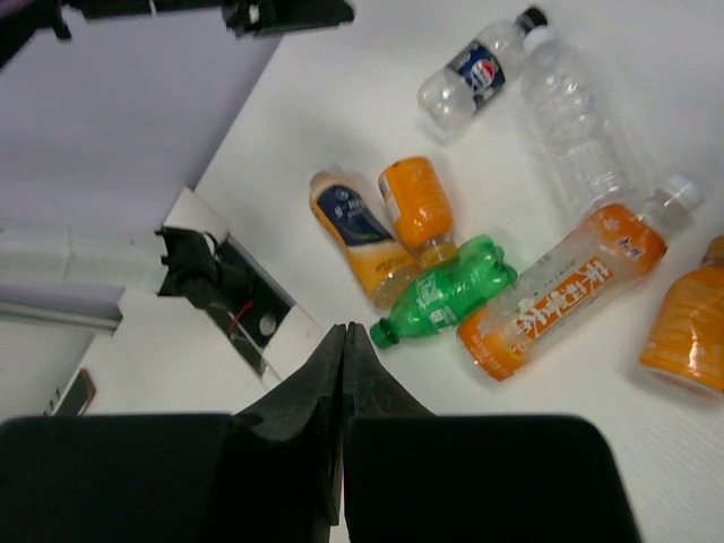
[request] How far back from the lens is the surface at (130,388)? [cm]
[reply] about 78 centimetres
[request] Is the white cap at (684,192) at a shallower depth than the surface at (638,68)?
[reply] yes
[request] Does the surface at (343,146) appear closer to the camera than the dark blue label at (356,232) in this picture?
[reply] no
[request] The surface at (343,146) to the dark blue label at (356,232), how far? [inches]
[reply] about 7 inches
